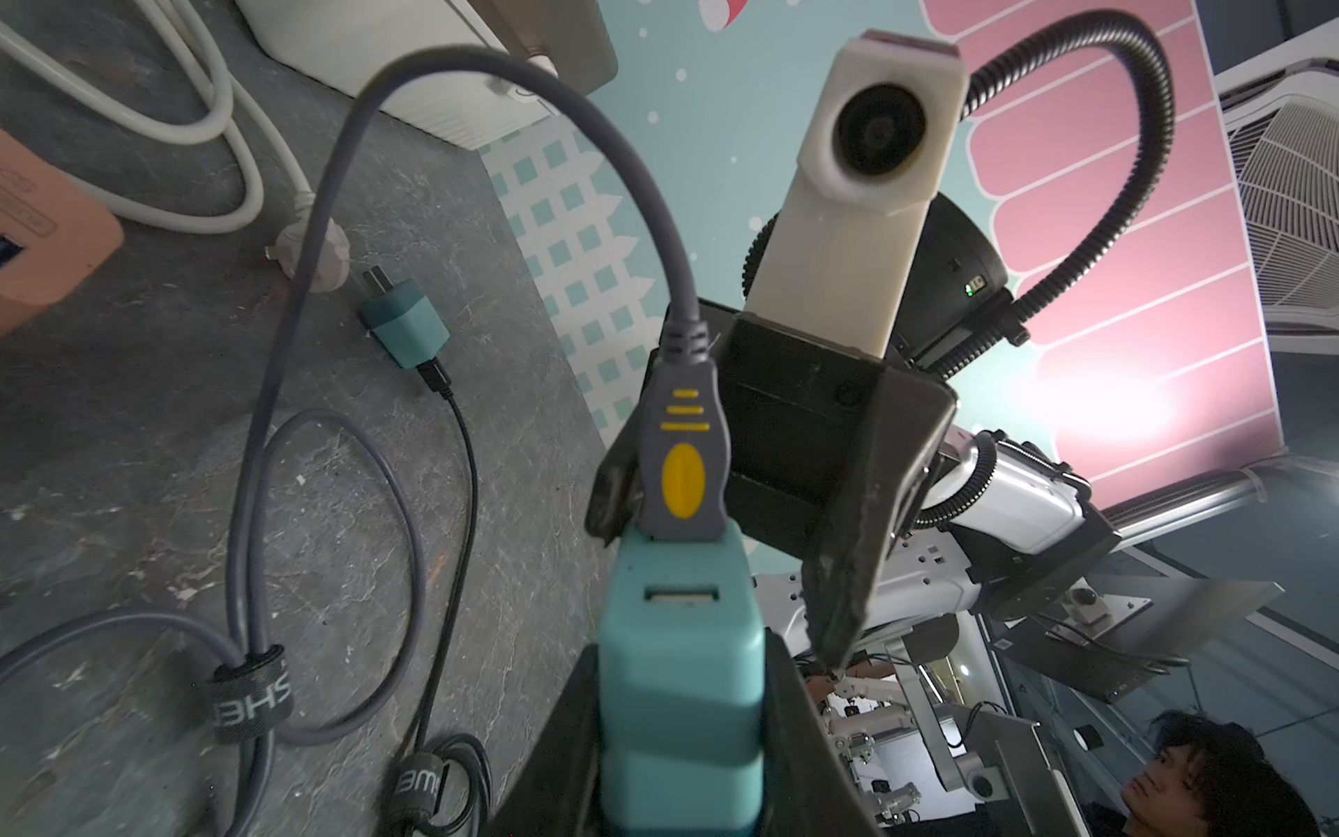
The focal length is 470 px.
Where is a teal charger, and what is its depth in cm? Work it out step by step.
Position in the image: (704, 704)
Edge pixels: (599, 678), (763, 678)
Span in the image = 763 − 599 = 164 px
True span ≈ 2.5 cm
Depth = focal length × true span / span in the image = 470 × 2.5 / 164 = 7.2 cm
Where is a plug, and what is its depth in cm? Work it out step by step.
Position in the image: (397, 315)
Edge pixels: (386, 349), (435, 309)
Span in the image = √((435 − 386)² + (349 − 309)²) = 63 px
True span ≈ 4.1 cm
Depth = focal length × true span / span in the image = 470 × 4.1 / 63 = 30.6 cm
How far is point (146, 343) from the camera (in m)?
0.18
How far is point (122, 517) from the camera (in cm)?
15.6
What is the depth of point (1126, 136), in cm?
61.8
